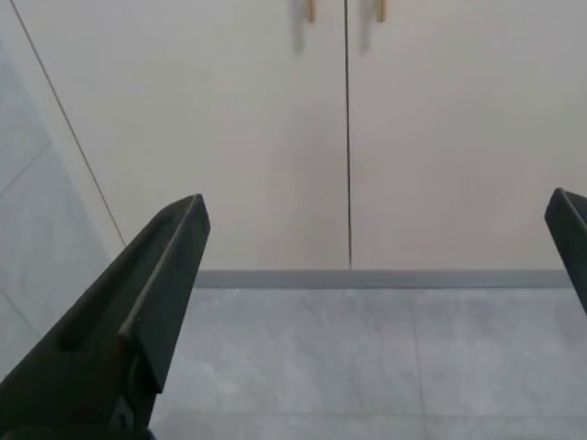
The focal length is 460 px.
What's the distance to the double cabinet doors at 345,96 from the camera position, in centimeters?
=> about 63.6 centimeters
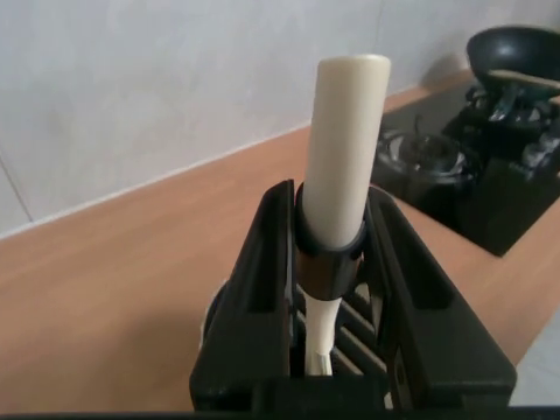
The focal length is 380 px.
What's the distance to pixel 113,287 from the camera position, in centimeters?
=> about 49.9 centimeters
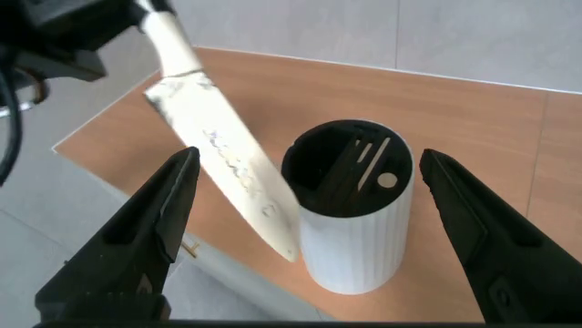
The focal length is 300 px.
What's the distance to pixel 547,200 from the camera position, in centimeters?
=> about 47.0 centimeters
